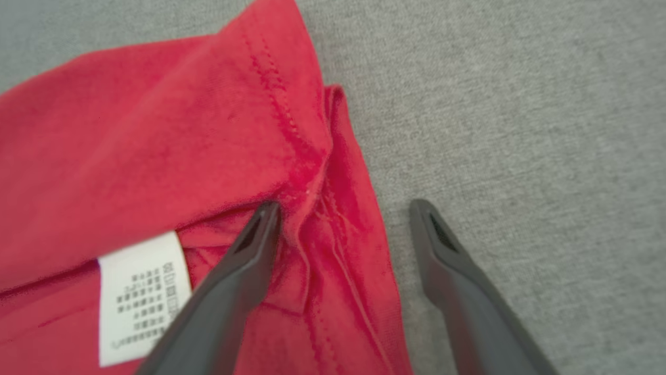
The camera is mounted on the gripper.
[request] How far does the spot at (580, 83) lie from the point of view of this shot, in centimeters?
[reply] 9.9 centimeters
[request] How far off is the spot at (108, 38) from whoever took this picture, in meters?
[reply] 0.146 meters
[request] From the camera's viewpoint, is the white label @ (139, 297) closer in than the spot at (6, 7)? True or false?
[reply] True
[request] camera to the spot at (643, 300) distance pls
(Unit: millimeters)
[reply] 79 millimeters
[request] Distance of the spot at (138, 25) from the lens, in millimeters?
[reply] 145 millimeters
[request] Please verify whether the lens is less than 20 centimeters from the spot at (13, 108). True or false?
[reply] True
